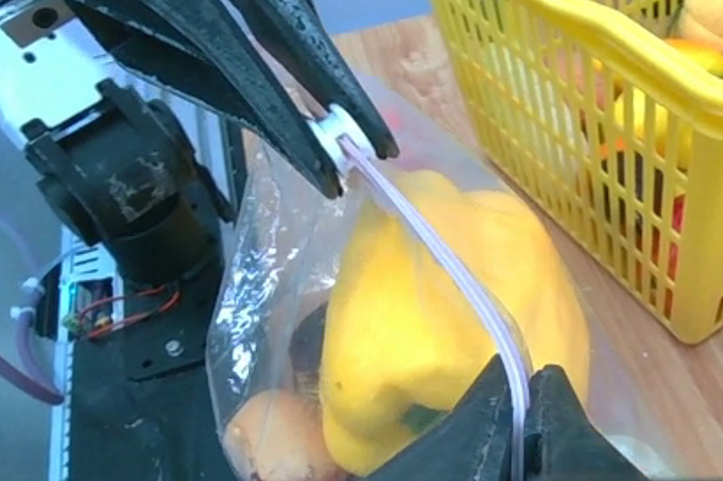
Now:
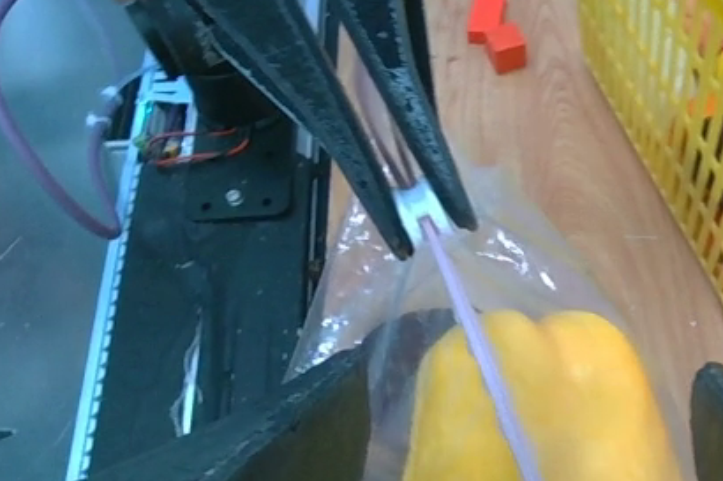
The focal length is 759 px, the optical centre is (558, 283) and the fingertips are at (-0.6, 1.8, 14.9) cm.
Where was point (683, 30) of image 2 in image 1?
[577, 92]
